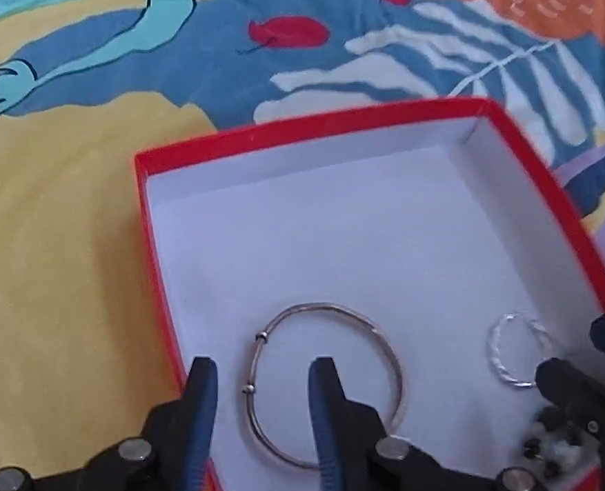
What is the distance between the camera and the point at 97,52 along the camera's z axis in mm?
264

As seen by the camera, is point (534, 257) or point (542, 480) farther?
point (534, 257)

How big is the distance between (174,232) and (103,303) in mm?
47

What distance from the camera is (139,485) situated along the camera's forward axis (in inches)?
2.60

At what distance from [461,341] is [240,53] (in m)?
0.234

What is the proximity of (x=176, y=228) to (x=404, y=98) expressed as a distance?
0.164 meters

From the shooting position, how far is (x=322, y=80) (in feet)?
0.844

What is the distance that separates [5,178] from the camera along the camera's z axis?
198 mm

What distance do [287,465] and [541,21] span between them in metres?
0.467

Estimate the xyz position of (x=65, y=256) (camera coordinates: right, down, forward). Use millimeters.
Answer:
(-113, 4, 180)

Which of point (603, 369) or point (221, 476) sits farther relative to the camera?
point (603, 369)

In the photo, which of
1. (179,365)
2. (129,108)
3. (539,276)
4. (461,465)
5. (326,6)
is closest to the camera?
(179,365)

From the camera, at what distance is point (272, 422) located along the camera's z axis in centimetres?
15.7

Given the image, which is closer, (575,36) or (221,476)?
(221,476)

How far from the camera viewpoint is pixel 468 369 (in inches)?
7.18

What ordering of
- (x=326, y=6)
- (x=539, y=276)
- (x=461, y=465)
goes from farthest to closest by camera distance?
(x=326, y=6)
(x=539, y=276)
(x=461, y=465)

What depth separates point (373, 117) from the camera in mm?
208

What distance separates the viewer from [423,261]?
20.7 cm

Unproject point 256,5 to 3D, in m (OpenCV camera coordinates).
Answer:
(-0.035, -0.206, 0.320)

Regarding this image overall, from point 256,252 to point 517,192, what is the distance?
0.502 feet

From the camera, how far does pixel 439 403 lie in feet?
0.565

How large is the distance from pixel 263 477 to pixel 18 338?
12.4 cm

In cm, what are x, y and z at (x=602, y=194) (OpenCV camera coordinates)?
(21.6, -3.8, 24.6)
